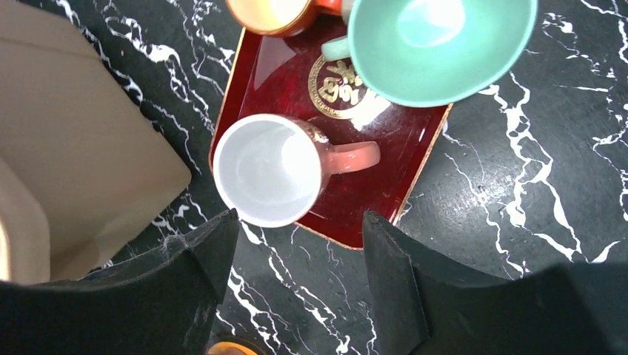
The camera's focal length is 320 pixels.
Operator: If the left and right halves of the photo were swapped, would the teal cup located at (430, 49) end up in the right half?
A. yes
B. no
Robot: B
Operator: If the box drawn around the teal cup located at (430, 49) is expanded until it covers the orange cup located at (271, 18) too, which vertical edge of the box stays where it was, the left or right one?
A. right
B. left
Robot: A
